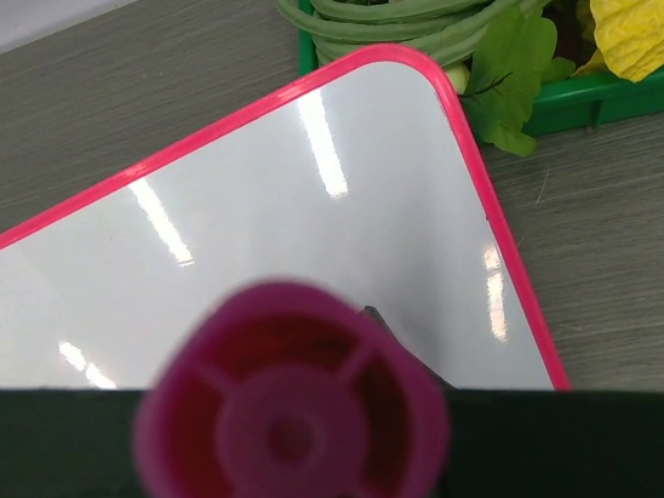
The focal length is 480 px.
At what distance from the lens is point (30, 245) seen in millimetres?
196

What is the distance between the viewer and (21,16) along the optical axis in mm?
568

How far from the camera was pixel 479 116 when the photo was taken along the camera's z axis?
10.54 inches

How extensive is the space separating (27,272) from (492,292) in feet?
0.619

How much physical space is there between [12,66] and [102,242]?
503 mm

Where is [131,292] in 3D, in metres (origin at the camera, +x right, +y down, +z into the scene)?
(-0.081, 0.018, 0.195)

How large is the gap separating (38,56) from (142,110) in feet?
0.634

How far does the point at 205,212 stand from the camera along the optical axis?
0.596 feet

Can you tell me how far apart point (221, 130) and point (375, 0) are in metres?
0.192

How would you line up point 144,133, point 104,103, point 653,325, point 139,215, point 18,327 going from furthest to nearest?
point 104,103 > point 144,133 > point 653,325 > point 18,327 > point 139,215

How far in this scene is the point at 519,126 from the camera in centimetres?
22.7

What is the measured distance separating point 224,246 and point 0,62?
56.2 cm

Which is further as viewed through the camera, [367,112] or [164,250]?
[164,250]

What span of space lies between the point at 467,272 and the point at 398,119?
0.061 metres

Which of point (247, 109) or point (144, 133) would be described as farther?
point (144, 133)

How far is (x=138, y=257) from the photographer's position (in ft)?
0.624

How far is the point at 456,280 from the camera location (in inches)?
6.91

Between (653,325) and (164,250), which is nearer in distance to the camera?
(164,250)

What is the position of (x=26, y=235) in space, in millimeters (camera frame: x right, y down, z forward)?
(-125, -5, 196)

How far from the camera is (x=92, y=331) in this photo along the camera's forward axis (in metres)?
0.202

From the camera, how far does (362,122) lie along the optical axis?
166mm

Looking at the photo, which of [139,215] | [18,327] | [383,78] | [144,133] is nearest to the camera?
[383,78]

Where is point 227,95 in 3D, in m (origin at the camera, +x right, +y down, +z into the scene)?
(-0.093, -0.137, 0.429)
